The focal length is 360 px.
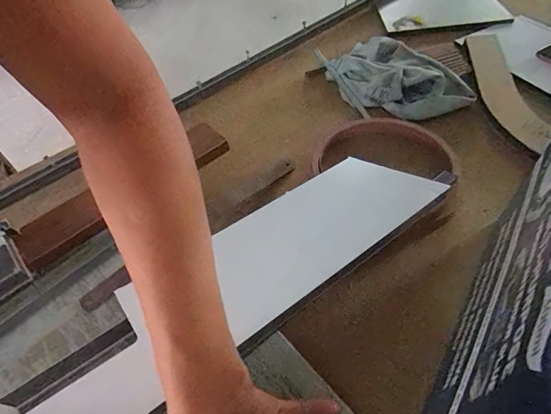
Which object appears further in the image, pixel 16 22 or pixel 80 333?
pixel 80 333

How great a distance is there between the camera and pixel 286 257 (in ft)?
1.779

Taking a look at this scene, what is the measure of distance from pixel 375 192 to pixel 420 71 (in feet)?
0.794

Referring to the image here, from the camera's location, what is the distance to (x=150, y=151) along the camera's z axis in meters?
0.238

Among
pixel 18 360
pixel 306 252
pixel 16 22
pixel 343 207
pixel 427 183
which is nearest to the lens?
pixel 16 22

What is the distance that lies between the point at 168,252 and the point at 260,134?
38.0 centimetres

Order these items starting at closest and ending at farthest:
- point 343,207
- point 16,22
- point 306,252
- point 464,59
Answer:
point 16,22 → point 343,207 → point 306,252 → point 464,59

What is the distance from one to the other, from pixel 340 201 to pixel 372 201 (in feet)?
0.141

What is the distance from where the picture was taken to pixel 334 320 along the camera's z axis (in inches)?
14.29

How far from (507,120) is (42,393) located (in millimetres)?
659

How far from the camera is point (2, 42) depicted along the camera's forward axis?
21.8 cm

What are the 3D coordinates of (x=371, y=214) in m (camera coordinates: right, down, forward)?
(0.121, 0.010, 0.445)

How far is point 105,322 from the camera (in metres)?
0.347

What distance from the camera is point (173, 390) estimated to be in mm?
218

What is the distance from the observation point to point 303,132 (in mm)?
566

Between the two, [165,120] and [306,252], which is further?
[306,252]

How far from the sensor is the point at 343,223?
472mm

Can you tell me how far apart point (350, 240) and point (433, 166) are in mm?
152

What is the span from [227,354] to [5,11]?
24.4cm

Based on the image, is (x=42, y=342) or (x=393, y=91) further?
(x=393, y=91)

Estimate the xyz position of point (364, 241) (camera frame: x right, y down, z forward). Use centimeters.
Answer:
(11.6, 4.6, 46.1)

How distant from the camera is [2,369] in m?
0.317

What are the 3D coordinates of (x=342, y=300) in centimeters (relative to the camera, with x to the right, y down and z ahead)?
(7.1, 9.9, 37.3)
